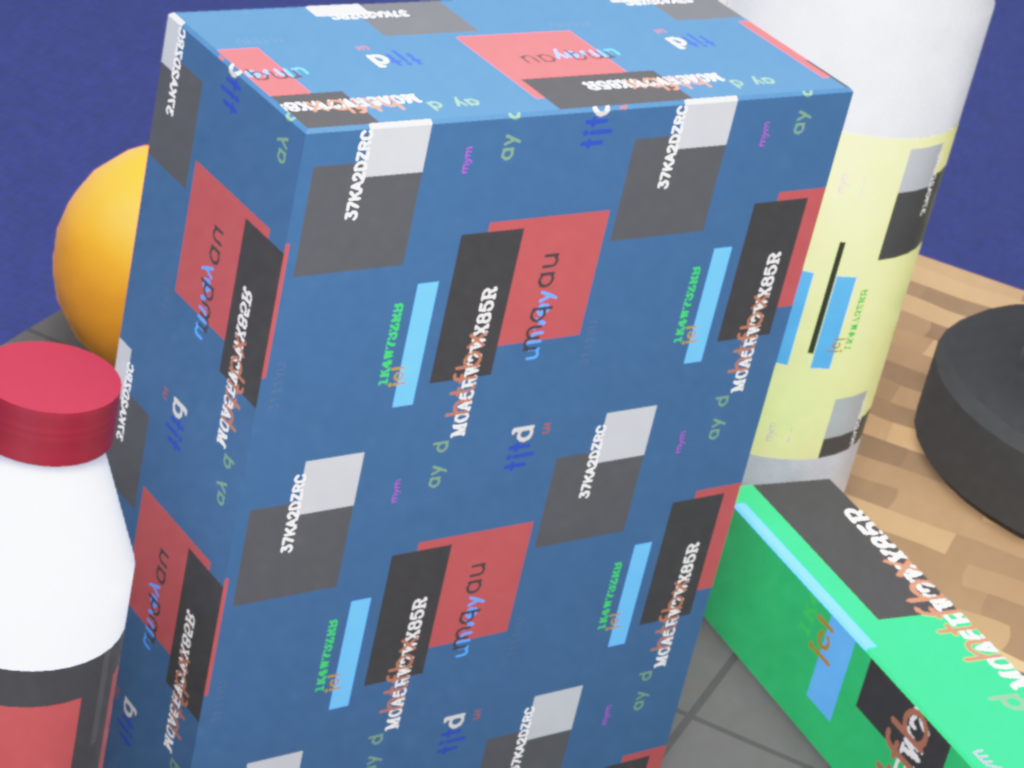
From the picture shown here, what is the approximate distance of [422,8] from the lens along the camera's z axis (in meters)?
0.611

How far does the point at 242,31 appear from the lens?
57.6 cm

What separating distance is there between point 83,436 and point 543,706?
0.177 meters

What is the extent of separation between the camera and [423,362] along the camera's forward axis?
1.930 ft

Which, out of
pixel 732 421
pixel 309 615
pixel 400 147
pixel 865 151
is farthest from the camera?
pixel 865 151

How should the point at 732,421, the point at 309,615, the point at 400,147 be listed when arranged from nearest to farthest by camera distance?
the point at 400,147 → the point at 309,615 → the point at 732,421

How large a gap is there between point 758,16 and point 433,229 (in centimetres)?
22.3

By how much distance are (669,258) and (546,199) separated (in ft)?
0.148

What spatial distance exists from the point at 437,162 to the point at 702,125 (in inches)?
2.85

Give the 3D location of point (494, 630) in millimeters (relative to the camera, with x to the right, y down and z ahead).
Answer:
(-4, 61, 649)

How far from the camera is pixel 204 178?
57.3 cm

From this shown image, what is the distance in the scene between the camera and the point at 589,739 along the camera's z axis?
2.275ft

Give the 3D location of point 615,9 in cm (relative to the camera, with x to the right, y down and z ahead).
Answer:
(2.5, -9.1, 63.7)

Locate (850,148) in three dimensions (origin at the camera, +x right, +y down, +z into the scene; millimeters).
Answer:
(98, -68, 762)

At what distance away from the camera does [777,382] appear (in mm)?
799

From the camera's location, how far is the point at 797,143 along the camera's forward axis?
2.038 ft

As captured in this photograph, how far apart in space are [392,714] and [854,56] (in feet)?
0.787

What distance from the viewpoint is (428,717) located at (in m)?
0.652

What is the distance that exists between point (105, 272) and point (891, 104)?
246mm

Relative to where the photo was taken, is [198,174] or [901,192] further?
[901,192]

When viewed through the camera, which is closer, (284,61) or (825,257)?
(284,61)

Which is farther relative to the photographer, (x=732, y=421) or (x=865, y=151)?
(x=865, y=151)

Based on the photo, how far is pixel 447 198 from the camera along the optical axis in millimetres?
567
